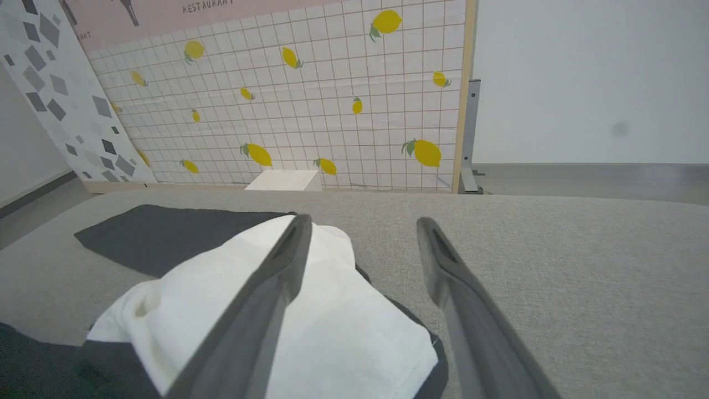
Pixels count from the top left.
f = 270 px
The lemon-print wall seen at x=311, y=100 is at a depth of 828 millimetres.
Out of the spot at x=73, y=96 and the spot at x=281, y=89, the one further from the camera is the spot at x=73, y=96.
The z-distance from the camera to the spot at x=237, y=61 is 816 millimetres.
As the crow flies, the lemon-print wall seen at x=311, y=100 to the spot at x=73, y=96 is 1013 millimetres.
